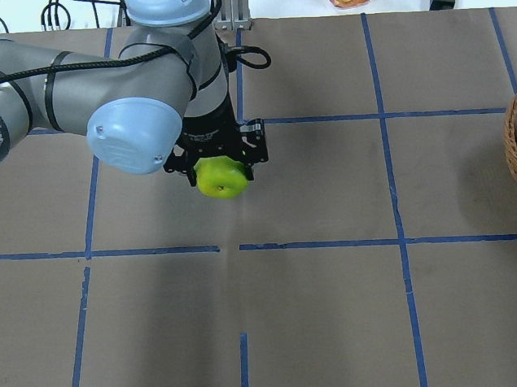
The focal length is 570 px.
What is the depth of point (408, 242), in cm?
87.0
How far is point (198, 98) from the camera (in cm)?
61.0
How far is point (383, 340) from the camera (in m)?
0.81
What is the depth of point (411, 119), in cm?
96.2
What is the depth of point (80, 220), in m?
0.92
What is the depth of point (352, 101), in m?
0.99
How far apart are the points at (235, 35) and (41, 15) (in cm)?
43.6
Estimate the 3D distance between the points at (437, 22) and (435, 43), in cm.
4.7
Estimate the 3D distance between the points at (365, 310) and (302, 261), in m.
0.12
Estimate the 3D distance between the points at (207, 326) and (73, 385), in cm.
20.7
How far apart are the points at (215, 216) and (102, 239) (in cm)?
18.3
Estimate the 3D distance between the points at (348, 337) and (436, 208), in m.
0.26
